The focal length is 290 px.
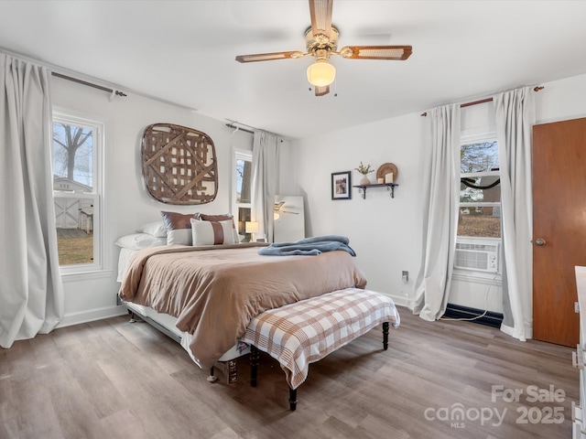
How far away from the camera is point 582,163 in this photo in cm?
268

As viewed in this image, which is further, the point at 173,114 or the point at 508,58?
the point at 173,114

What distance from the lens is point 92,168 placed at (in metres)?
3.21

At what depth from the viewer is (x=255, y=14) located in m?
2.00

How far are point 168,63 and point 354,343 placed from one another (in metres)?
3.06

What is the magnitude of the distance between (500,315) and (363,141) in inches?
109

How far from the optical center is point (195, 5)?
1.92 metres

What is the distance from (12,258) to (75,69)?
185 centimetres

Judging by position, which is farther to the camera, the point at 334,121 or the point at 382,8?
the point at 334,121

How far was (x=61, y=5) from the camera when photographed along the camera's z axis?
6.37ft

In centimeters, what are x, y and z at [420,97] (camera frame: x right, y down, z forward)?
(147, -141, 337)

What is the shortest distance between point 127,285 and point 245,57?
7.16ft

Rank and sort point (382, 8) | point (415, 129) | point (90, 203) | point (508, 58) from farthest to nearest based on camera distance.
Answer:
point (415, 129)
point (90, 203)
point (508, 58)
point (382, 8)

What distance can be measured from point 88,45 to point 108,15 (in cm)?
55

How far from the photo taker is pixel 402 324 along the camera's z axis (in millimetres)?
3209

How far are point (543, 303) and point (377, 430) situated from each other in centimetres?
235

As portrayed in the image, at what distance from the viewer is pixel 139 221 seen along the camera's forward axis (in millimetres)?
3467

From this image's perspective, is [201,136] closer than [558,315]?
No

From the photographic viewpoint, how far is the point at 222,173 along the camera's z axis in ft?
14.1

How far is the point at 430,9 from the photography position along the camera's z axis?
6.34 feet

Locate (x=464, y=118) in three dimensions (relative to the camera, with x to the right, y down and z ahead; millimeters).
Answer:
(2038, -1201, 3469)

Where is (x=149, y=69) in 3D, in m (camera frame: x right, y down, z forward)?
(-1.37, -1.43, 2.79)

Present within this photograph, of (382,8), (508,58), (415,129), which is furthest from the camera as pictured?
(415,129)
